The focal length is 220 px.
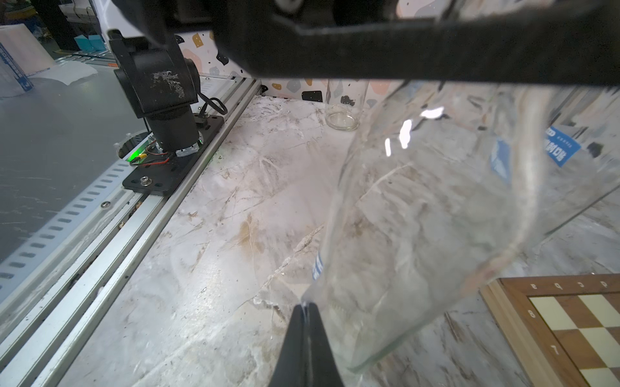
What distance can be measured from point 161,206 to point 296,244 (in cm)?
19.3

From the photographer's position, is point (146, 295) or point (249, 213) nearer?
point (146, 295)

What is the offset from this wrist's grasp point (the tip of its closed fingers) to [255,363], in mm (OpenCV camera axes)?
(-43, 85, 89)

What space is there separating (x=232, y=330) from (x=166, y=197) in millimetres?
197

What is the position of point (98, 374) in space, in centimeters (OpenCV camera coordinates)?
(-16.7, 13.7, 17.5)

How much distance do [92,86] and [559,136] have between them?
0.804 meters

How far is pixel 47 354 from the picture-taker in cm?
18.2

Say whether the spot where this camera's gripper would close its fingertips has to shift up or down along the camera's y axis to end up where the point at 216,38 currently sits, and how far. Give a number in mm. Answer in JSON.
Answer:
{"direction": "up", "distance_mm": 89}

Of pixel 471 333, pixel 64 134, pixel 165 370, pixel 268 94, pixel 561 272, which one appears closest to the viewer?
pixel 165 370

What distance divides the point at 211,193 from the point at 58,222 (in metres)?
0.174

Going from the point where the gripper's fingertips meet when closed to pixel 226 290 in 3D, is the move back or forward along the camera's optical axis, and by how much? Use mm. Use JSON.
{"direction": "forward", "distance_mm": 128}

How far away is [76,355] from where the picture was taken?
0.184 metres

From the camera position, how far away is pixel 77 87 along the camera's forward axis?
493 mm

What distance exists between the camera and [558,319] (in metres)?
0.192

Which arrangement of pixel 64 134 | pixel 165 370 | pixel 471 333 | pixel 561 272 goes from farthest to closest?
pixel 64 134
pixel 561 272
pixel 471 333
pixel 165 370

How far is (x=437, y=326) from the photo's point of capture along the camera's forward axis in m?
0.210

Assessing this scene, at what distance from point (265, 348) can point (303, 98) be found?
1.805 ft

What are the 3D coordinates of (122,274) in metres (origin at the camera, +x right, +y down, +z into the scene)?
(-0.193, 0.081, 0.229)

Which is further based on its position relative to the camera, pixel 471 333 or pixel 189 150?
pixel 189 150

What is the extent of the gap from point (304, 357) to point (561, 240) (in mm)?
402

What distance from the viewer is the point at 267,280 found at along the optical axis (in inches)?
9.15

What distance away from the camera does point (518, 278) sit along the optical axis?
0.215 metres

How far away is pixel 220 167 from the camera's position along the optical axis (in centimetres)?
34.9

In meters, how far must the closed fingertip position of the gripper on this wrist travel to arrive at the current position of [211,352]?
0.147

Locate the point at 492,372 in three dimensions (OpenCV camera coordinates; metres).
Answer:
(0.163, 0.147, 0.189)

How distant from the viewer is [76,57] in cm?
62.4

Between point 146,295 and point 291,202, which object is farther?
point 291,202
